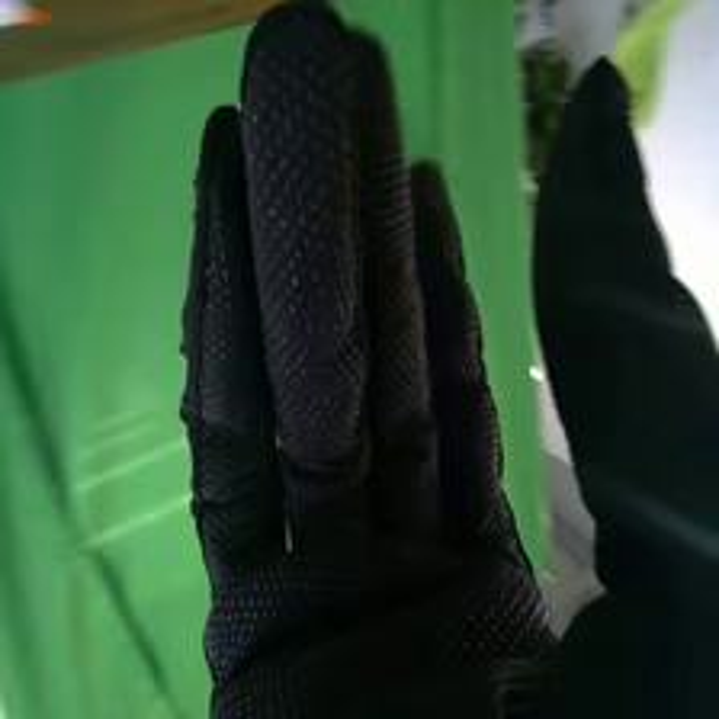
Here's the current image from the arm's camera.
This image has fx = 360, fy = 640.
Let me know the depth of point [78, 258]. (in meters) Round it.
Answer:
1.0 m.
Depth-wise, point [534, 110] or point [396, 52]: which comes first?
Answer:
Point [396, 52].
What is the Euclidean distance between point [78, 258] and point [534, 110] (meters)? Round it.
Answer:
2.7 m.
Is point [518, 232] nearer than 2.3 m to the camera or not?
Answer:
Yes.
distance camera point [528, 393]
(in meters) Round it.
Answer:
1.3 m.
